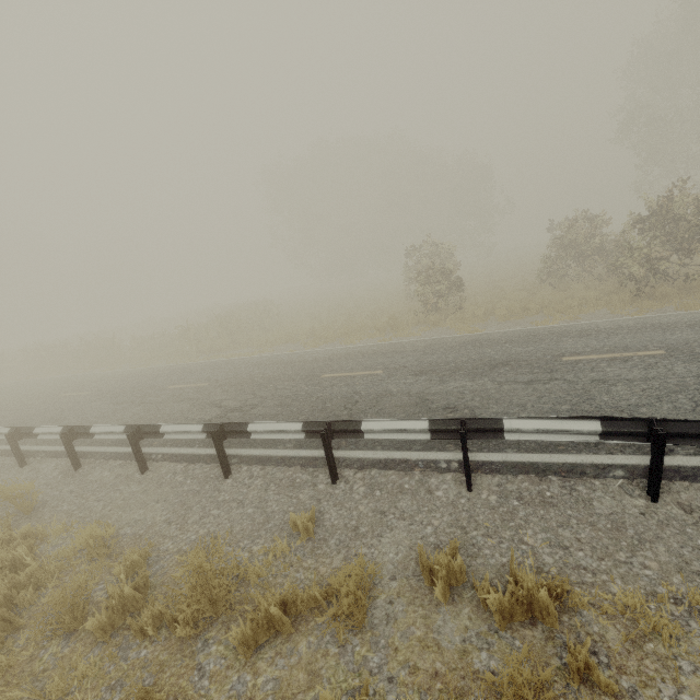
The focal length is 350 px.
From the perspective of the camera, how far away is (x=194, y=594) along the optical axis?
3281mm

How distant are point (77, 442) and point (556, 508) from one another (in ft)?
33.7

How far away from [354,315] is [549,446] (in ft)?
53.2

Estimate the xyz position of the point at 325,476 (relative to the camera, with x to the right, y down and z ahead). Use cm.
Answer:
(-39, 198, 549)

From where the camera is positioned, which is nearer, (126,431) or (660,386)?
(660,386)

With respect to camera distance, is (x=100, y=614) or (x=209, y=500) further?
(x=209, y=500)

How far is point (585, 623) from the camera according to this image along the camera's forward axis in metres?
2.84

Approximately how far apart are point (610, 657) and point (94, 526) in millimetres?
5806

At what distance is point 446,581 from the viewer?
325cm

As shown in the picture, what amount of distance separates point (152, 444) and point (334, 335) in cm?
921

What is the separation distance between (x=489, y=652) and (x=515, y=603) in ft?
1.39

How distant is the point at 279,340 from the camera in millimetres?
17000

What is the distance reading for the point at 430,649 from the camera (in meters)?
2.88

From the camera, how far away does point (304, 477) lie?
220 inches

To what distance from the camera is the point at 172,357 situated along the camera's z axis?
64.6 feet

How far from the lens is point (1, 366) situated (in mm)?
26484

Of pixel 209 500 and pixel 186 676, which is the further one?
pixel 209 500

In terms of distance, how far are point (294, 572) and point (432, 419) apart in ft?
8.17

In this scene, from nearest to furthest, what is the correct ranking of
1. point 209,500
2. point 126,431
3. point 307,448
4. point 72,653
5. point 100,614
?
point 72,653, point 100,614, point 209,500, point 307,448, point 126,431

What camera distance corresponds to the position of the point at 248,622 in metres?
3.12

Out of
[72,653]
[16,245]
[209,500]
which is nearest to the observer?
[72,653]
